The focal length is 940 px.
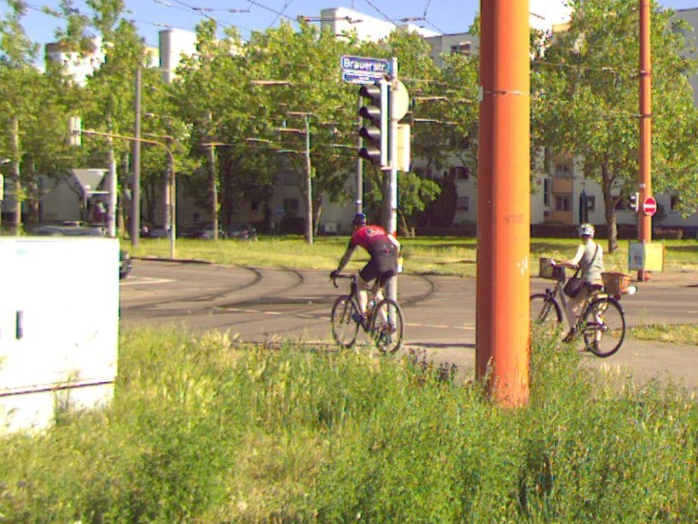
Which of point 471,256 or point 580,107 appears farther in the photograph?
point 580,107

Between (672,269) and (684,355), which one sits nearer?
(684,355)

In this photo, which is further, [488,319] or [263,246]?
[263,246]

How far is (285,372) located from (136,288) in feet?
61.9

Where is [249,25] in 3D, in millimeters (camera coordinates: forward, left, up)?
(68869, 6746, 16149)

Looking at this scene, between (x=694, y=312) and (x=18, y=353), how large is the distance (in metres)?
11.6

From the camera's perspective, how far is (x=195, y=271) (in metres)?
33.2

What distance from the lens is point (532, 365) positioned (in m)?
7.49

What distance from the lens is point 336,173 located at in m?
76.5

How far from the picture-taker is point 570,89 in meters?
49.7

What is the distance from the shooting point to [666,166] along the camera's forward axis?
1982 inches

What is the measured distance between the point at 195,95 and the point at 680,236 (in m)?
33.2

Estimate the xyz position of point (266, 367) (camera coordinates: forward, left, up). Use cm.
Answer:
(820, 64, -83)

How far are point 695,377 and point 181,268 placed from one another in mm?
27193

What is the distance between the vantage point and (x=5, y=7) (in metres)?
54.9

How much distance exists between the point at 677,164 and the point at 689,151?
1.81 meters

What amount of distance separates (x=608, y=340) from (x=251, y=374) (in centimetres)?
478

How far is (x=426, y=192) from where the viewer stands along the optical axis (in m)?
76.8

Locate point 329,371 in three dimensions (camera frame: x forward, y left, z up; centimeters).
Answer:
(803, 12, -87)

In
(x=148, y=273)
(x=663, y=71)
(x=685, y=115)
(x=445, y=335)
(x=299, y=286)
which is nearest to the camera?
(x=445, y=335)

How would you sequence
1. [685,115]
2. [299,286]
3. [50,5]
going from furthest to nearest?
[685,115] > [50,5] > [299,286]

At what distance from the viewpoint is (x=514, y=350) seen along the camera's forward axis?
766 centimetres

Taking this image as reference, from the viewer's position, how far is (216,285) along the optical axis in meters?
26.9
